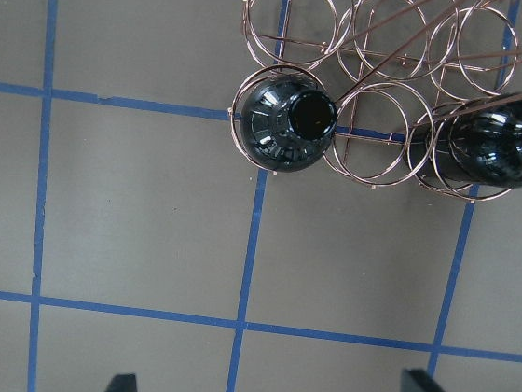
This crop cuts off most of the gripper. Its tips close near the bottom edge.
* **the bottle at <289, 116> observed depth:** 22 centimetres.
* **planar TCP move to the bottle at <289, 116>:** 2 centimetres right and 11 centimetres up.
